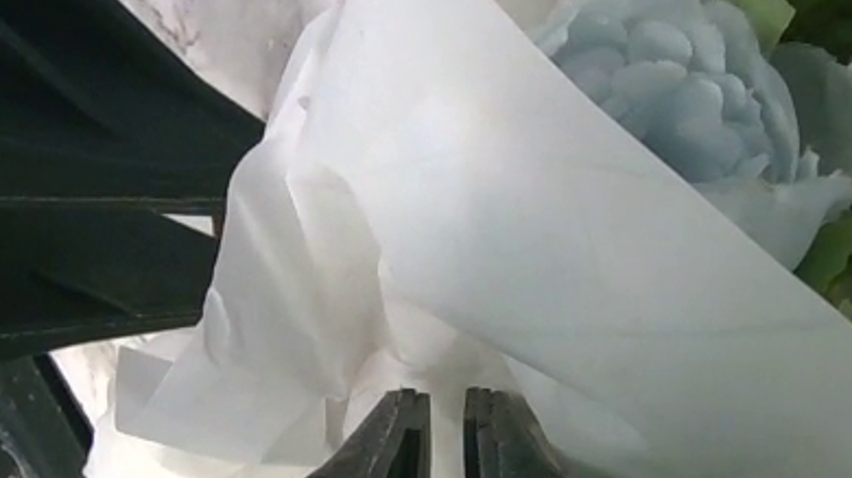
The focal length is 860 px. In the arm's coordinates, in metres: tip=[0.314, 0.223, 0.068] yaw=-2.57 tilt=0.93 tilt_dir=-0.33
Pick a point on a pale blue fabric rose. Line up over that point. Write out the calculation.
Pale blue fabric rose: pixel (763, 134)
Going straight down, the gripper lands at: (447, 410)
Offset right in the picture: about 0.052 m
Offset up in the picture: about 0.046 m
Picture right, in the arm's axes = (cos(yaw), sin(yaw)) = (cos(-2.57), sin(-2.57)) = (-0.841, -0.541)
Picture up, in the arm's axes = (-sin(yaw), cos(yaw)) = (0.541, -0.841)
Move = offset right * picture right + offset up * picture up = 0.052 * (-0.841, -0.541) + 0.046 * (0.541, -0.841) = (-0.019, -0.067) m
New position = tip + move = (0.314, 0.223) + (-0.019, -0.067) = (0.295, 0.156) m
Distance to move = sqrt((-0.019)^2 + (-0.067)^2) = 0.070 m
Already lined up (within 0.02 m)? 0.070 >= 0.02, so no
